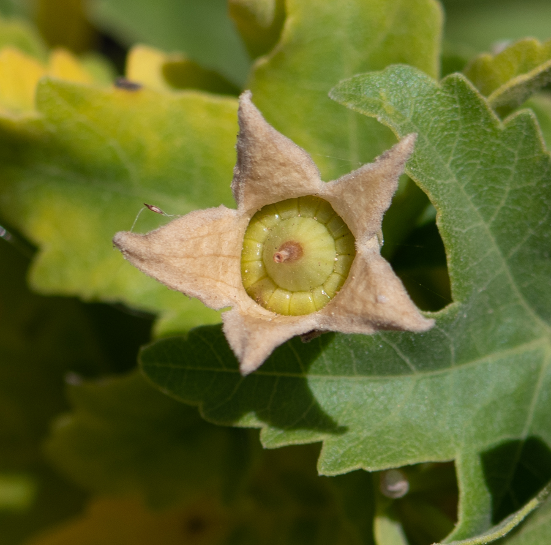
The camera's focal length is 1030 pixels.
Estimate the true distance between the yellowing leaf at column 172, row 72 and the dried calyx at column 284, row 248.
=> 0.032 meters
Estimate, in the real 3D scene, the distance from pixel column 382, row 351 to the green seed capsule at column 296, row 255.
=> 0.010 meters
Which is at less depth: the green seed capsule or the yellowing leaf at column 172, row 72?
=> the green seed capsule
